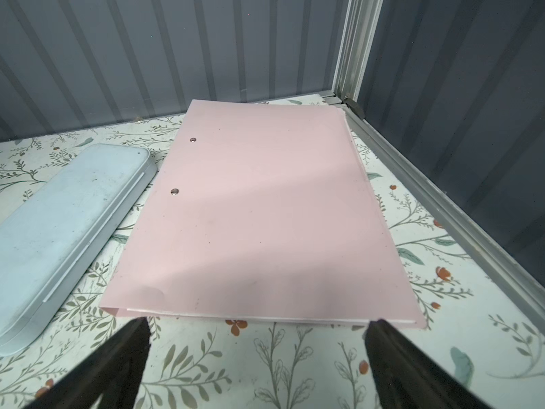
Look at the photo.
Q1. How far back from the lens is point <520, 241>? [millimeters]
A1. 259 mm

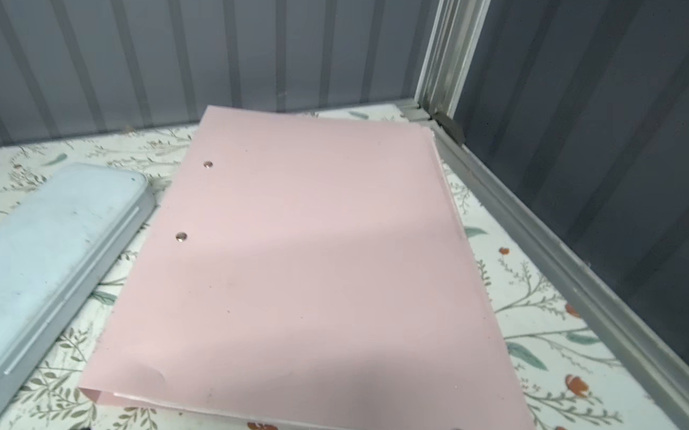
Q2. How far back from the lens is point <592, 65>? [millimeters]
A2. 354 mm

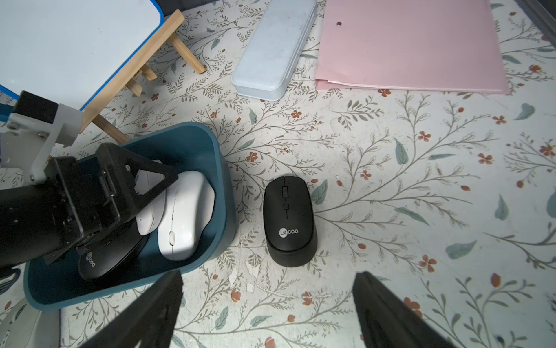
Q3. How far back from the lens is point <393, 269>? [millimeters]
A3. 205 mm

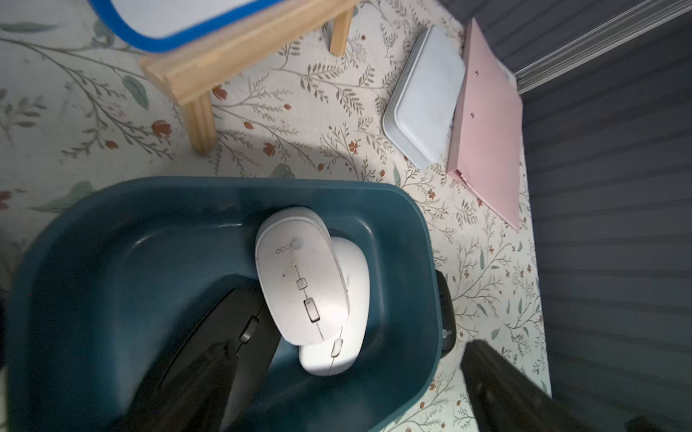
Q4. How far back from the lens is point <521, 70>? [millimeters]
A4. 615 mm

